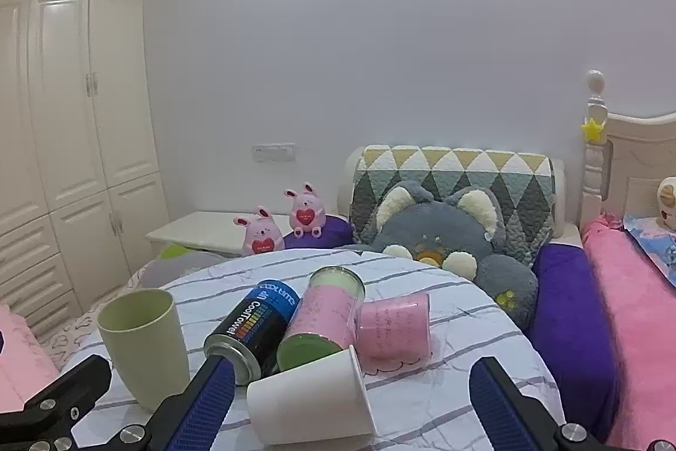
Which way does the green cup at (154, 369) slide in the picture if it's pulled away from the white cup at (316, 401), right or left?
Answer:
Left.
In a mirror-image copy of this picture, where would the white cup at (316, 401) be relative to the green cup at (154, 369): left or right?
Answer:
Left.
